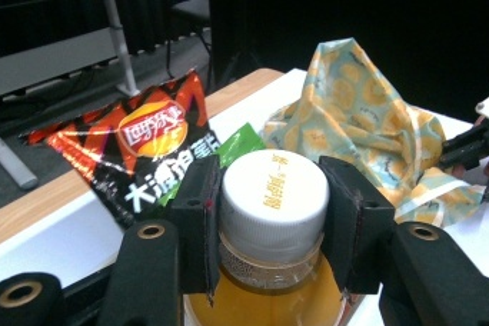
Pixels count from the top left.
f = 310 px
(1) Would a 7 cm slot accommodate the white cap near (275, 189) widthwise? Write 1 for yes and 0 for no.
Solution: 1
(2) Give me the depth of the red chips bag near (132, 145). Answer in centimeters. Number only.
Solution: 25.6
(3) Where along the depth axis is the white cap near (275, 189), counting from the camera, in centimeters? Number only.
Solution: 8.9
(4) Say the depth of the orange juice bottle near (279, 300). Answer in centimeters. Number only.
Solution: 9.4
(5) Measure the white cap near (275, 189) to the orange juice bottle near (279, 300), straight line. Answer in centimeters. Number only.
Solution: 3.5
